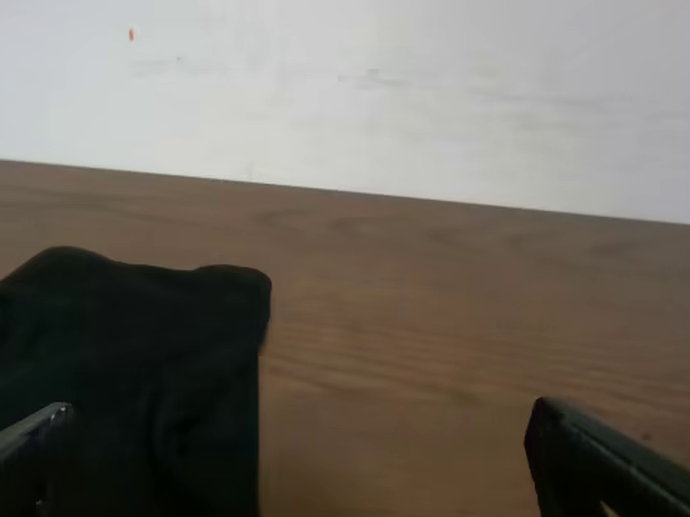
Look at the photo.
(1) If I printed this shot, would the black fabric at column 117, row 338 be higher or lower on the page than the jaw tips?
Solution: Higher.
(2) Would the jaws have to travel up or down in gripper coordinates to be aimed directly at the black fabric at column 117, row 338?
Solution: Down.
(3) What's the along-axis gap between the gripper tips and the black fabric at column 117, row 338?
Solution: 17.3 centimetres.
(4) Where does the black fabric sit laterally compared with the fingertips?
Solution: Left by 11.3 centimetres.
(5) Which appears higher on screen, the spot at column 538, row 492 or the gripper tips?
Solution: The gripper tips.
